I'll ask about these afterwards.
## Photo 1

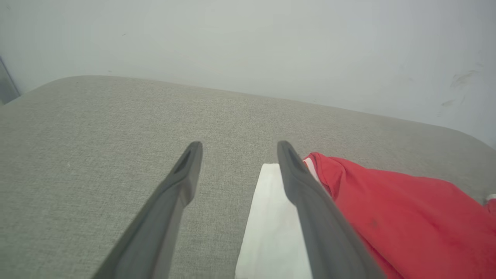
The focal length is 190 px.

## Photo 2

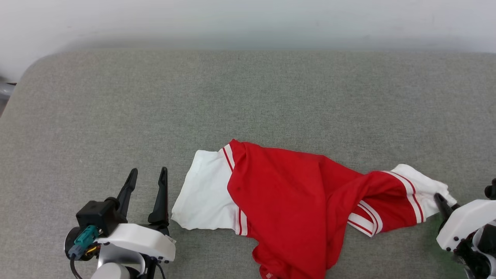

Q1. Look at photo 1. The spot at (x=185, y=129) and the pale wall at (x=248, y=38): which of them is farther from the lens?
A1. The pale wall at (x=248, y=38) sits farther back.

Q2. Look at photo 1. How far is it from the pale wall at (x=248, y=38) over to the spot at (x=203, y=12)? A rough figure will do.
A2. Roughly 5 inches in a straight line.

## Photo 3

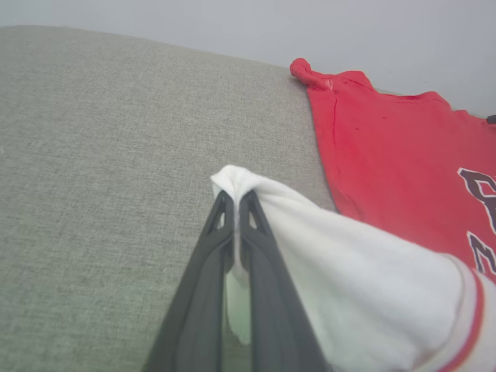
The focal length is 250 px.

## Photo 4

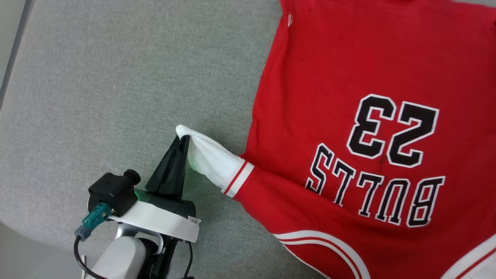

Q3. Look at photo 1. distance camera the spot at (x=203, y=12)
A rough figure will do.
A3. 18 inches or so.

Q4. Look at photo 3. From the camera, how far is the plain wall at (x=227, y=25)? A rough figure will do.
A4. Approximately 18 inches.

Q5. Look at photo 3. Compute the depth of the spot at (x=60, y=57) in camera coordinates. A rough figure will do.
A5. Close to 10 inches.

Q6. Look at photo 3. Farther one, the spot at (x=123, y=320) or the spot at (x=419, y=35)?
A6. The spot at (x=419, y=35) is more distant.

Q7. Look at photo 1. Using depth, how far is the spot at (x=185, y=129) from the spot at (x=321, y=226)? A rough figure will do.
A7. roughly 10 inches

